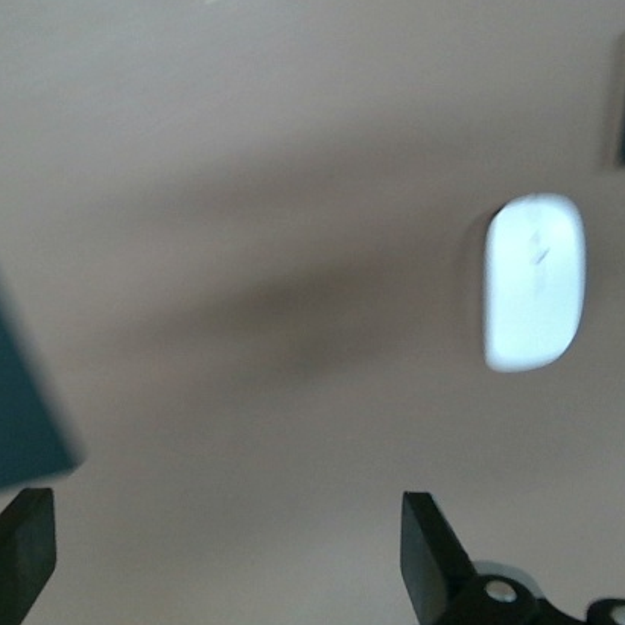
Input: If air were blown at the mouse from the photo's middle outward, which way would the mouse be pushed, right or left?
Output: right
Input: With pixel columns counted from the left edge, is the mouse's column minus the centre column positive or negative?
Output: positive
